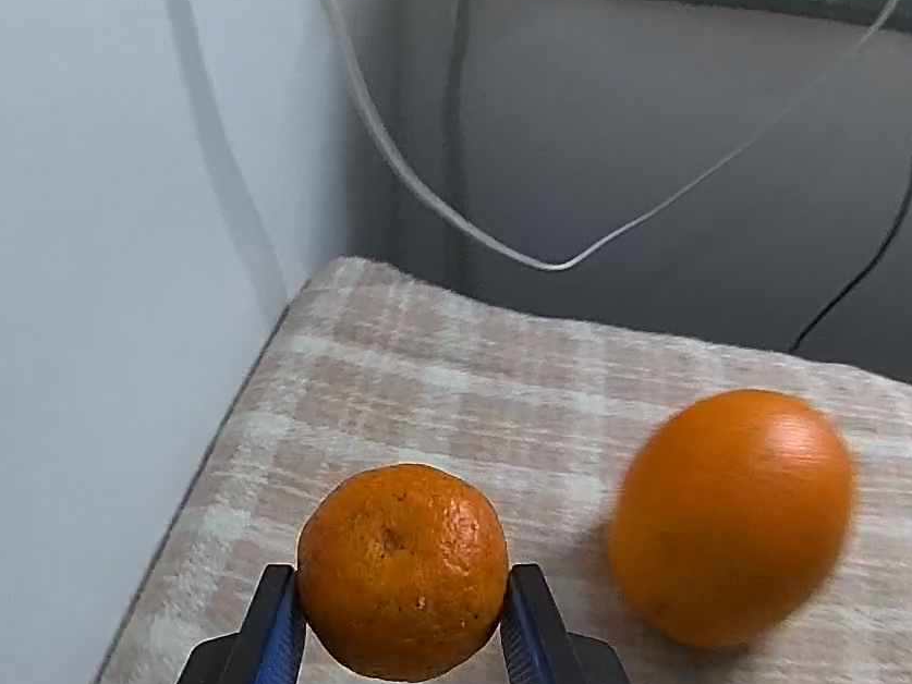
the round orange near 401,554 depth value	0.105 metres.
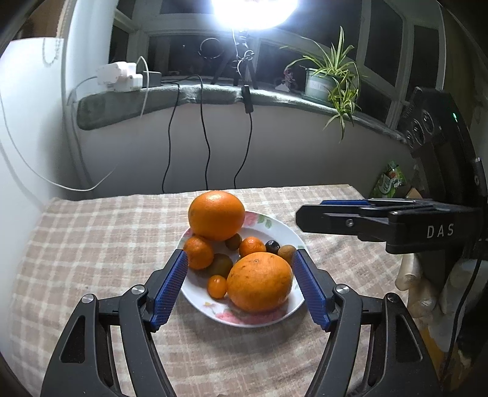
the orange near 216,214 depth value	0.213 metres.
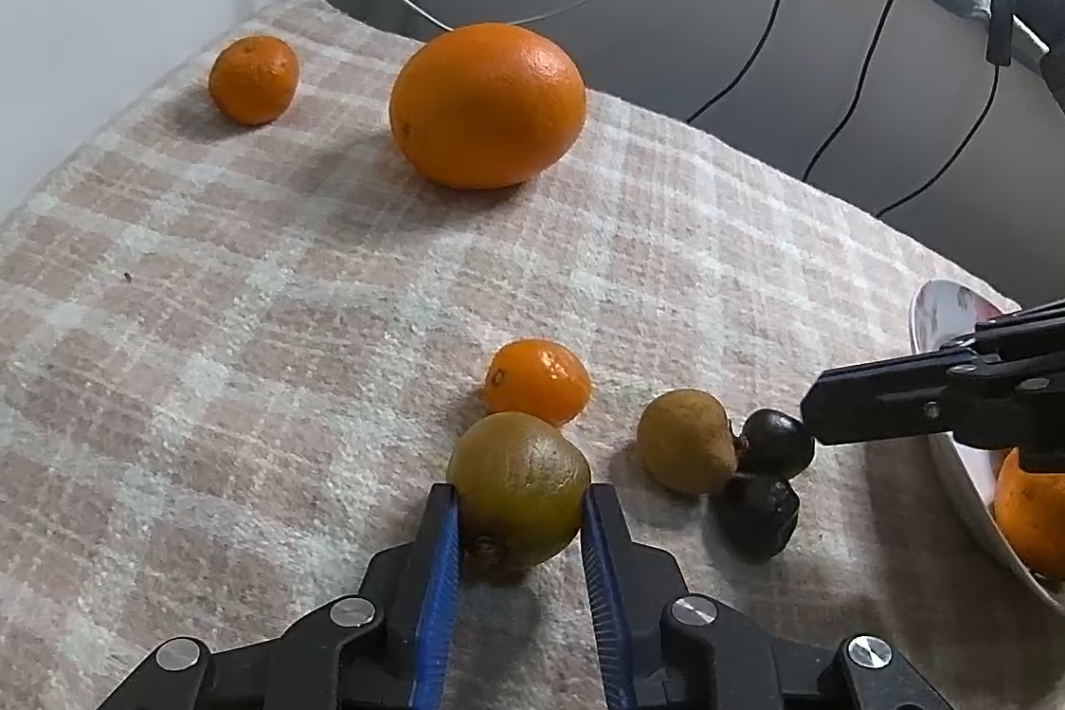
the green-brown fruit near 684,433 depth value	0.148 metres.
